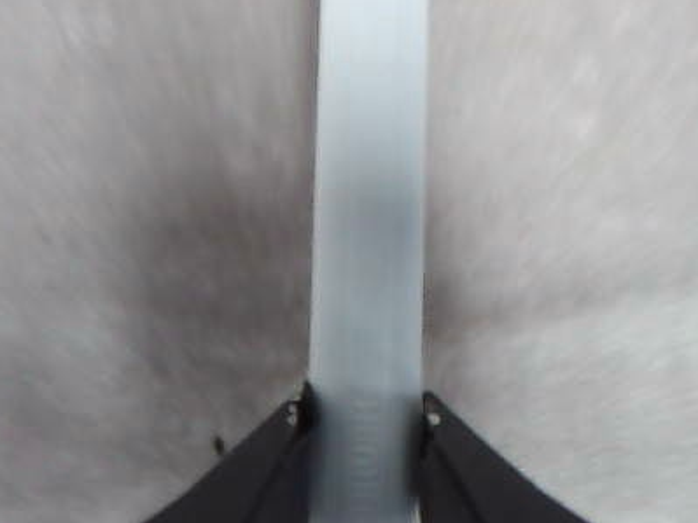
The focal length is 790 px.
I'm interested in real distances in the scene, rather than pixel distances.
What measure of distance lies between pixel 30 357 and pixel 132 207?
51 millimetres

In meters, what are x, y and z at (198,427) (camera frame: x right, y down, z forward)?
(-0.041, 0.045, 0.216)

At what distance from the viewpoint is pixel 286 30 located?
0.265m

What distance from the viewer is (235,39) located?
0.261 metres

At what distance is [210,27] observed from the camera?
26.1cm

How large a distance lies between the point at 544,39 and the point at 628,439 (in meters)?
0.139

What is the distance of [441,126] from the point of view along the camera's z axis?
0.853 ft

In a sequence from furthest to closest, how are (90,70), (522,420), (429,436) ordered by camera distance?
(90,70)
(522,420)
(429,436)

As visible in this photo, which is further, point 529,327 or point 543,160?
point 543,160

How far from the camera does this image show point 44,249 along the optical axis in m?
0.228

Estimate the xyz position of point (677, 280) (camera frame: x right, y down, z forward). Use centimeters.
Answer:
(10.5, 0.6, 25.2)

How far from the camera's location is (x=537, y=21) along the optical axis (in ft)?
0.919

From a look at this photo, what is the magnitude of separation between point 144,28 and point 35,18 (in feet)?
0.109

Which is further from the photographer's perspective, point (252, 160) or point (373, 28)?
point (252, 160)

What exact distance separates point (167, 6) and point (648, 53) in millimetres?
167

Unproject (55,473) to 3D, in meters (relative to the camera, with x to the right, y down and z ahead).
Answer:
(-0.076, 0.055, 0.207)

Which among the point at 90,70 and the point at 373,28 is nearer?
the point at 373,28

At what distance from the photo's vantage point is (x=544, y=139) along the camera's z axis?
0.264 m

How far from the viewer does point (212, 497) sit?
9.5 cm

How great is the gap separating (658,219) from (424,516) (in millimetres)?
174

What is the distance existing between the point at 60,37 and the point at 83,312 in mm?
91

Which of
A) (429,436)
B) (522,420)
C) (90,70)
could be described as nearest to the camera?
(429,436)

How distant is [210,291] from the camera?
0.230 meters
